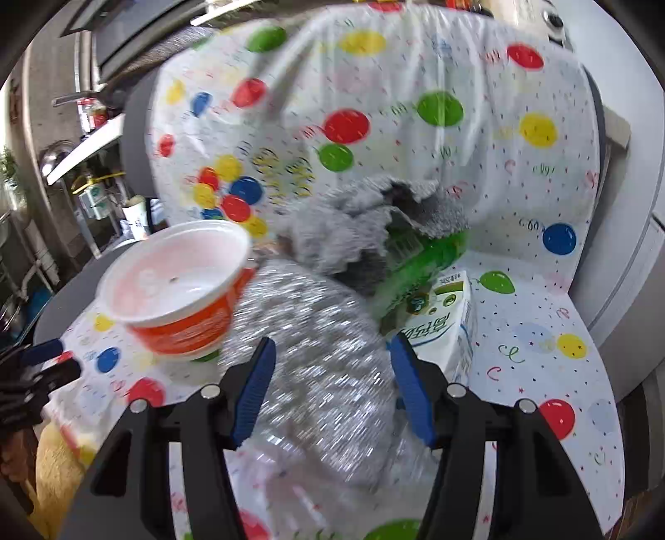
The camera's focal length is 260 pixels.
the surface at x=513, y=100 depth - 173 millimeters.
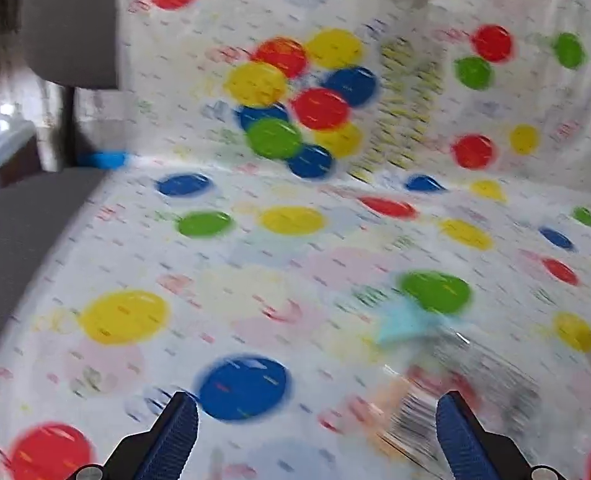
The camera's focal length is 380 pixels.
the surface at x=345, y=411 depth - 162 millimeters.
